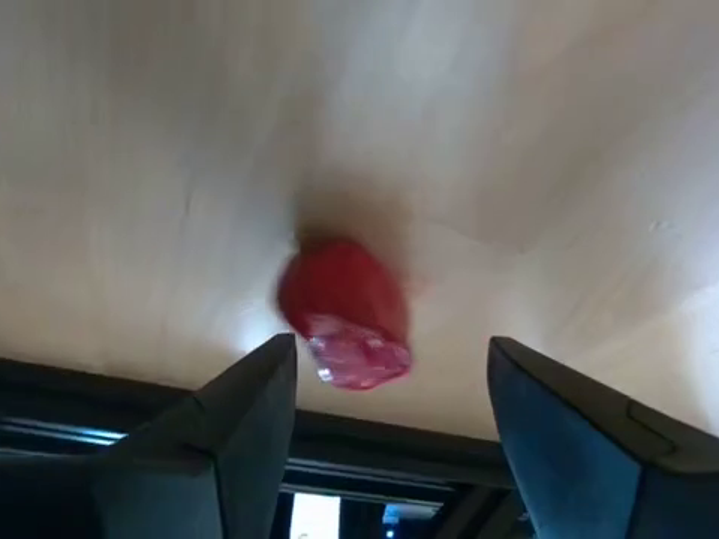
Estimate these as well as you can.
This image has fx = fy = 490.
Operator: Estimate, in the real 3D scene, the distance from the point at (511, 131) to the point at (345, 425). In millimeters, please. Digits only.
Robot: 150
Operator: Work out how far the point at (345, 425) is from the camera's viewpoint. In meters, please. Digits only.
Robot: 0.198
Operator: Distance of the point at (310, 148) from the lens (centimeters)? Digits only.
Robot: 8.5
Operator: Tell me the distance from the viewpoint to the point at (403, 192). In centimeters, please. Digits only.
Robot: 9.3
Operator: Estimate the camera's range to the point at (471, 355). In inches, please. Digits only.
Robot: 5.9
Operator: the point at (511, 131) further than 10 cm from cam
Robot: No.
